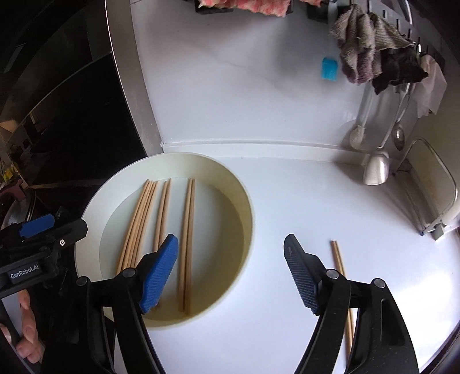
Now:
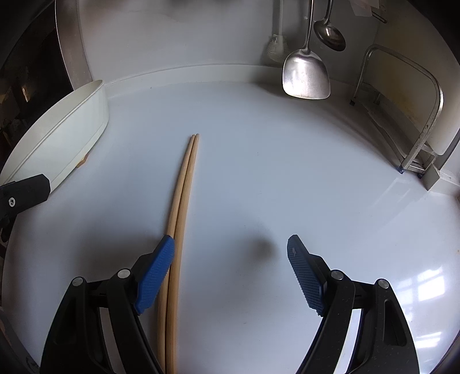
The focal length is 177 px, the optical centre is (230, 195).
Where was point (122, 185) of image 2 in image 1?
hidden
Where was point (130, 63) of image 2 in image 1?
[216, 126]
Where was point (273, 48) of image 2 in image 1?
[355, 137]
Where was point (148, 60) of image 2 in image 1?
[240, 128]
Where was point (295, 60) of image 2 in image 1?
[374, 158]
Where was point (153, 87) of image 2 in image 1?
[242, 157]
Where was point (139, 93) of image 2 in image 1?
[231, 164]
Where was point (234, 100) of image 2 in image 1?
[335, 194]
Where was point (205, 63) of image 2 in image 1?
[298, 141]
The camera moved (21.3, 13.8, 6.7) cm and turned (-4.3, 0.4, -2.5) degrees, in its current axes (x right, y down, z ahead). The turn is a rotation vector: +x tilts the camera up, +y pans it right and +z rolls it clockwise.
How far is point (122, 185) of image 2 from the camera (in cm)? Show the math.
In image 1: hidden, so can't triangulate
Depth ≈ 16.3 cm
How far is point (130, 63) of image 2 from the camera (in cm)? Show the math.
In image 1: (216, 126)
Lens distortion: too large to triangulate
Depth ≈ 28.1 cm
